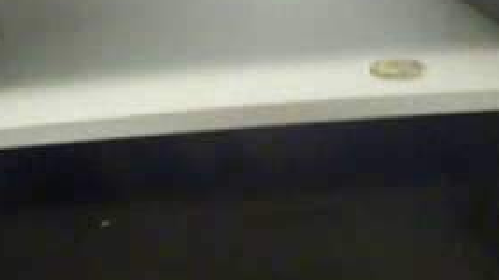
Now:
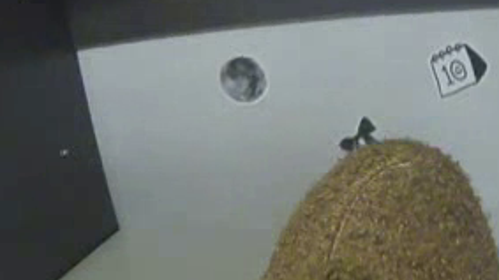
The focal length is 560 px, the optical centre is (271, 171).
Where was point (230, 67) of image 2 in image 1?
out of view
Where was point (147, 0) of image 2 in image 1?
out of view
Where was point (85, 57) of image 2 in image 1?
out of view
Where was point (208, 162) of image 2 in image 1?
out of view
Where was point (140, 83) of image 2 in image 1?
out of view
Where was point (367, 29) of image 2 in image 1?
out of view
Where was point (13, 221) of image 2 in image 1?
out of view
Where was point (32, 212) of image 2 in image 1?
out of view
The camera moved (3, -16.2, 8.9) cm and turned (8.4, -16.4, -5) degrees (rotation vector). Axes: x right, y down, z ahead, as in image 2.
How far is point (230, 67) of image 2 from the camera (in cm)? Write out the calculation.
Match in image 1: out of view, so can't triangulate
Estimated depth ≈ 46.0 cm
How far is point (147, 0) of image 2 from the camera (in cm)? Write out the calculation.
Match in image 1: out of view, so can't triangulate
Estimated depth ≈ 45.7 cm
